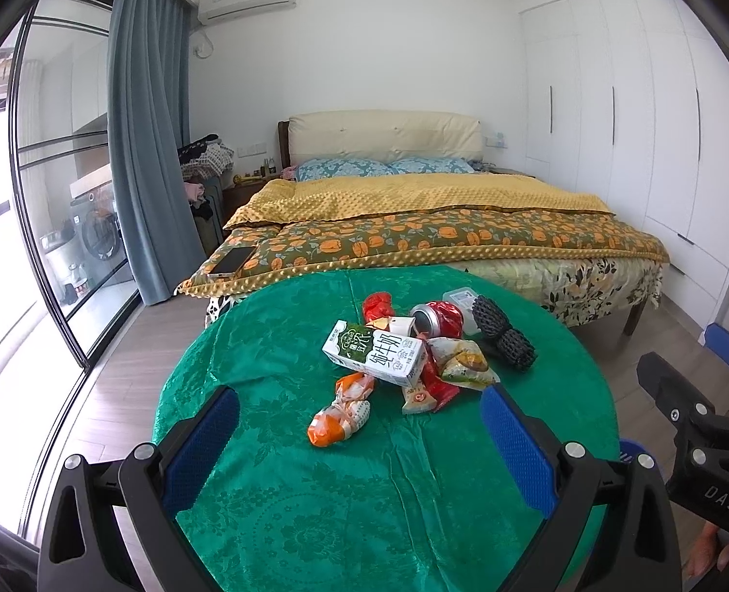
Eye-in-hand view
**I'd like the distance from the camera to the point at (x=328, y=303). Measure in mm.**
~549 mm

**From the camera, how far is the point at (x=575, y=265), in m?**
~0.763 m

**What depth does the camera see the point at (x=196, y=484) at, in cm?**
~6.7 cm

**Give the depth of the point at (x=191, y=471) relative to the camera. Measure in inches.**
~2.6 in

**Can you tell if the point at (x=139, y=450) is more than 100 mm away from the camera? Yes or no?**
no

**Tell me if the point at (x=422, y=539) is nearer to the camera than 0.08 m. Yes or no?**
no

